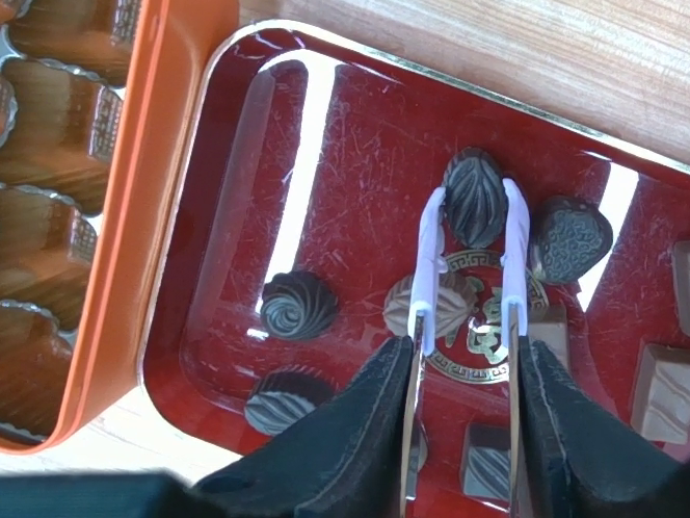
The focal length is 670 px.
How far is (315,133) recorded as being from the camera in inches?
10.16

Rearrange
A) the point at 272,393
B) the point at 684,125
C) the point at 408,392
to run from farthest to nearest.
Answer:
1. the point at 272,393
2. the point at 684,125
3. the point at 408,392

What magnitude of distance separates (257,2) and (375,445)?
206 millimetres

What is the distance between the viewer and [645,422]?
0.777 feet

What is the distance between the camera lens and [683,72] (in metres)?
0.221

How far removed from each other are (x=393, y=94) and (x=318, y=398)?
0.123m

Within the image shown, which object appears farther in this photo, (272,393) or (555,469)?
(272,393)

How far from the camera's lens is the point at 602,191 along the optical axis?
0.236 metres

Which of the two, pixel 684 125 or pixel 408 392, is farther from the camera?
pixel 684 125

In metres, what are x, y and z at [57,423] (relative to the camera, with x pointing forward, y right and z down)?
(0.245, -0.095, 0.056)

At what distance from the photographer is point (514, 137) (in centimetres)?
23.9

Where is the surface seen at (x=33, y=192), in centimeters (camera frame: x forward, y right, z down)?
(24.4, -10.1, -2.2)

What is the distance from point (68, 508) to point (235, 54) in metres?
0.227

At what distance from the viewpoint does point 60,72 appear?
0.247 meters

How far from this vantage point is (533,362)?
0.116m

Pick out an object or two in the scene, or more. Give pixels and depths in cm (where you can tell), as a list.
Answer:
- glossy red tray [273, 171]: 26.6 cm
- oval ridged chocolate [476, 197]

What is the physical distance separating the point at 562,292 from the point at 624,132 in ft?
0.209

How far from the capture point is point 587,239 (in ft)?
0.740
